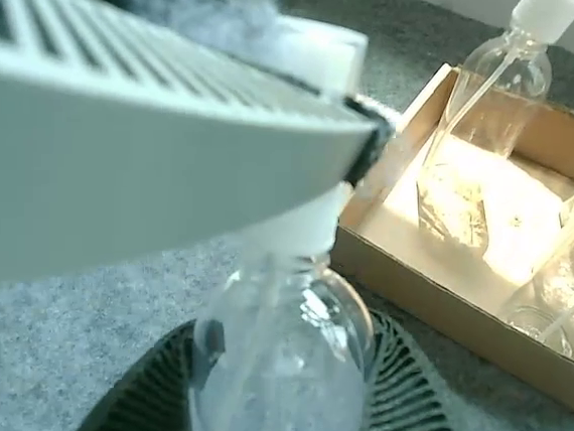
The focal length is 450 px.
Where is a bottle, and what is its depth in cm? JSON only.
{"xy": [283, 352], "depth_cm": 9.6}
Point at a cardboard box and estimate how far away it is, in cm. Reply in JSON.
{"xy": [565, 153], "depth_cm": 28.6}
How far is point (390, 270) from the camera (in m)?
0.21
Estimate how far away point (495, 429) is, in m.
0.20
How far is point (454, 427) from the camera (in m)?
0.08
